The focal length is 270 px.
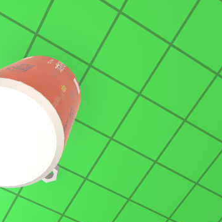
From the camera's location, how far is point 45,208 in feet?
1.03

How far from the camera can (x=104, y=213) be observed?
0.32 m

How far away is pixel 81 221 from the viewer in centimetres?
32.1

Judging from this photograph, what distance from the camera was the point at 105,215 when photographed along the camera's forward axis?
0.32 meters

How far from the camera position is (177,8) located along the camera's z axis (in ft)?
0.81

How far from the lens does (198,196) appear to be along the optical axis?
0.31 meters

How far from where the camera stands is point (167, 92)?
27.1cm

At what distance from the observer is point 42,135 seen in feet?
0.55
